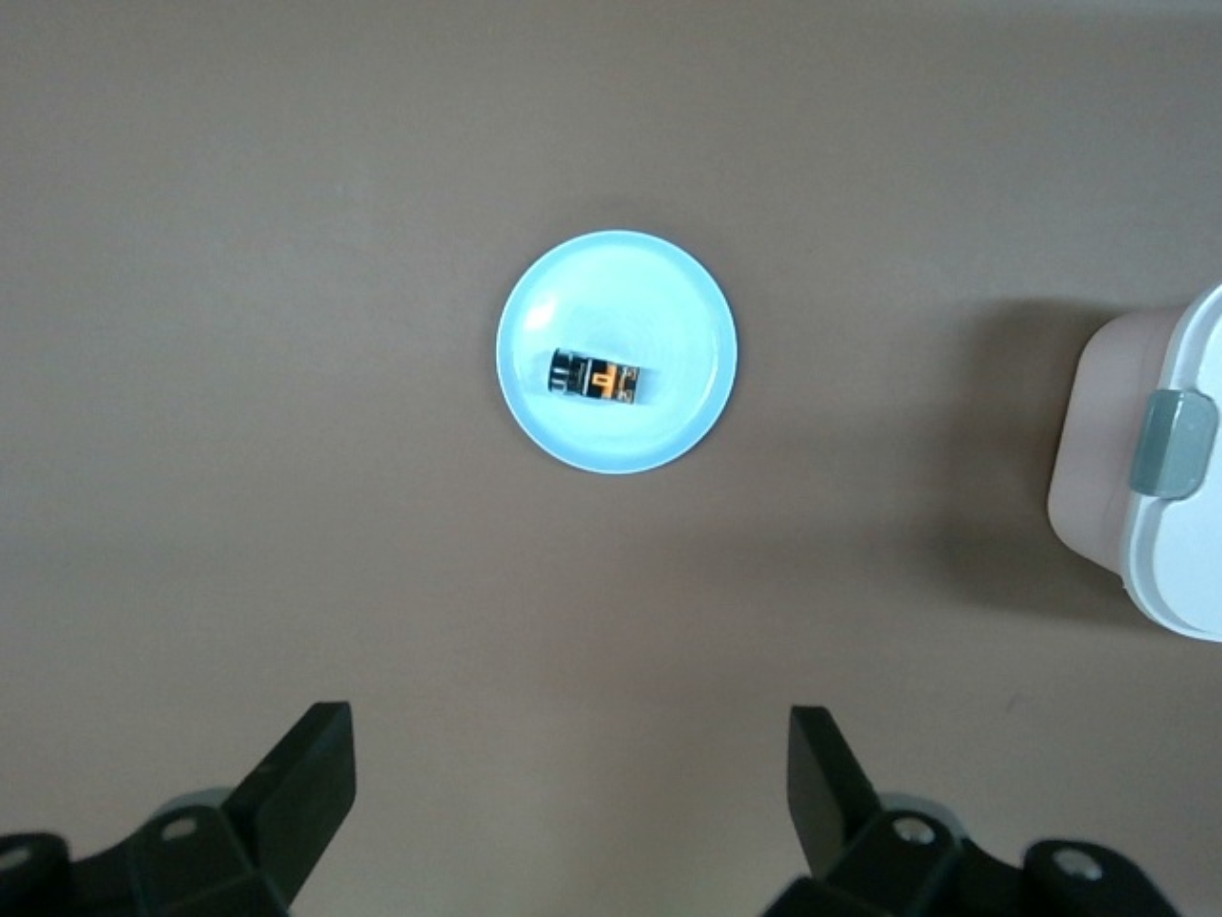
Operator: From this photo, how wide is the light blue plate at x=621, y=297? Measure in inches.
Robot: It measures about 7.3 in.
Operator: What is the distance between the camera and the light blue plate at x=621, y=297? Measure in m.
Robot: Roughly 0.578 m from the viewpoint.
